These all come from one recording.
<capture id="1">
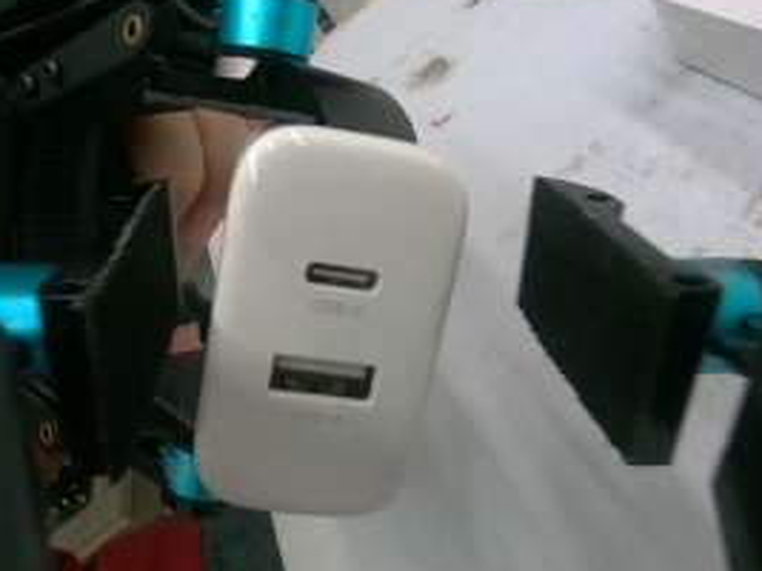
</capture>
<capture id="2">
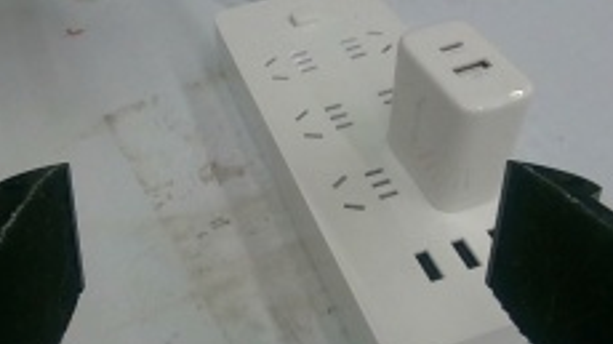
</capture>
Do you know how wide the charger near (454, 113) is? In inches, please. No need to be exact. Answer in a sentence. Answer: The breadth of the charger near (454, 113) is about 2 inches.
